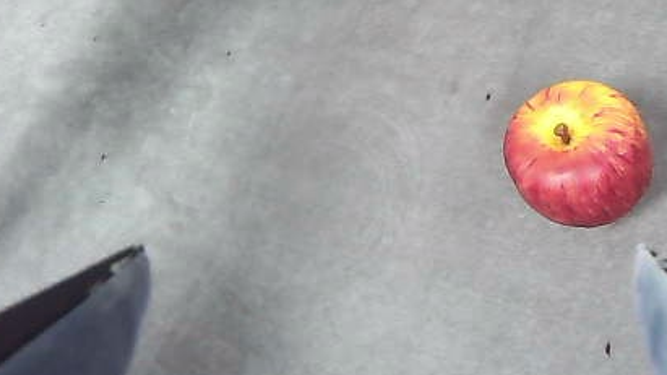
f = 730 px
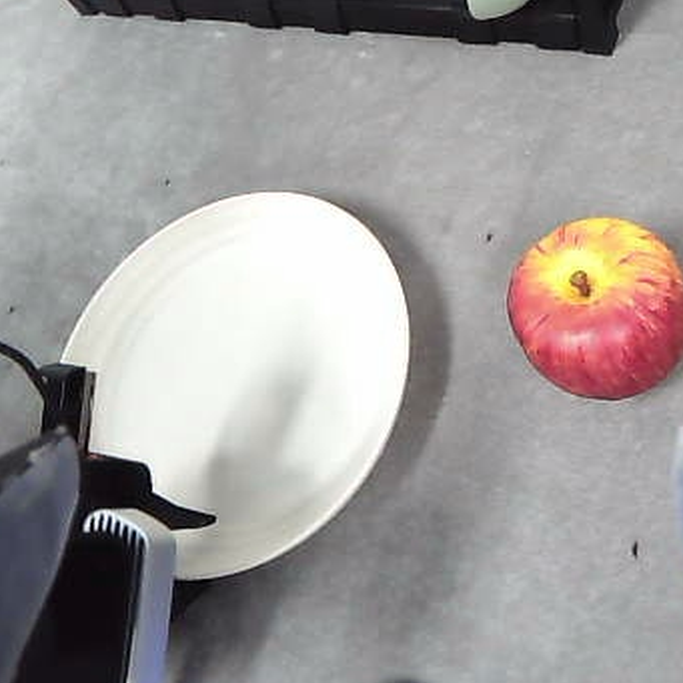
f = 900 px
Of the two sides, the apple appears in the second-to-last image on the right.
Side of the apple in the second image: right.
